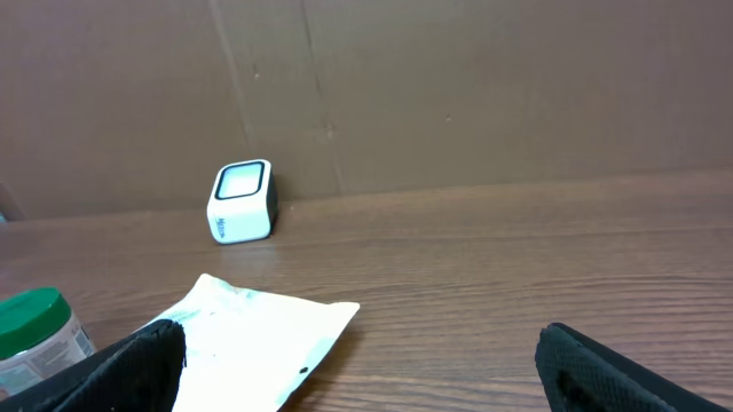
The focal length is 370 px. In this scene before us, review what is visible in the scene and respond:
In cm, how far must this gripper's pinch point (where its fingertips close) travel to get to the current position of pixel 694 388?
28.9

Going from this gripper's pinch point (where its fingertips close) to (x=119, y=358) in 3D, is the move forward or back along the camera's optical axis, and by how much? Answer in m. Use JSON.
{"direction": "back", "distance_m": 0.024}

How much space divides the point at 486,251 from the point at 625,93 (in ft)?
1.03

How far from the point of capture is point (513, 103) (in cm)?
54.3

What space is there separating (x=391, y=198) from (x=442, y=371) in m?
0.35

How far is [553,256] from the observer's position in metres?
0.41

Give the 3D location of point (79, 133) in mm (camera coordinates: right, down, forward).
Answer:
(-544, -136, 706)

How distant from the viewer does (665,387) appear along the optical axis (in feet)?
0.20

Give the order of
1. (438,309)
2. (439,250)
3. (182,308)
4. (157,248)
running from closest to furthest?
(438,309)
(182,308)
(439,250)
(157,248)

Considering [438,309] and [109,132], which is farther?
[109,132]

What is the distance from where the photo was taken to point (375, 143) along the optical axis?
608 millimetres

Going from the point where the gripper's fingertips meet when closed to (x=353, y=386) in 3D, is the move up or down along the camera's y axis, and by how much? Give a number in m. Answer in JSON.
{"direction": "down", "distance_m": 0.111}

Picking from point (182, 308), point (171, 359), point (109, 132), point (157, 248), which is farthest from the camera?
point (109, 132)

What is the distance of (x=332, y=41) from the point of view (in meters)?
0.55

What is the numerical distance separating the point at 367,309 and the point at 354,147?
31.3 cm

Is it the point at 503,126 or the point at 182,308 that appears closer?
the point at 182,308

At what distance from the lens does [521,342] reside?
30.9cm

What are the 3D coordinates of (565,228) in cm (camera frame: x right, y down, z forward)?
(24.6, 2.9, 45.0)

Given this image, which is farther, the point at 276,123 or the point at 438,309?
the point at 276,123

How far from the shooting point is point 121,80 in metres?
0.64

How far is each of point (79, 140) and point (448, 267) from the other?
0.74 meters

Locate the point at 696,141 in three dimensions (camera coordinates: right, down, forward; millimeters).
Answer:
(472, -89, 521)

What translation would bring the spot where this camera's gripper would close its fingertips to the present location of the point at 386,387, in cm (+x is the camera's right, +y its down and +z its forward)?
(1.9, 10.9, 19.7)

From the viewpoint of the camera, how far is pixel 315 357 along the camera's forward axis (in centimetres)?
29.1

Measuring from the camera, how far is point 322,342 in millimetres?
301

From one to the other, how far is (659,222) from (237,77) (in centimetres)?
61.9

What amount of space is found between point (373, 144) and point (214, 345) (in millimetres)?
388
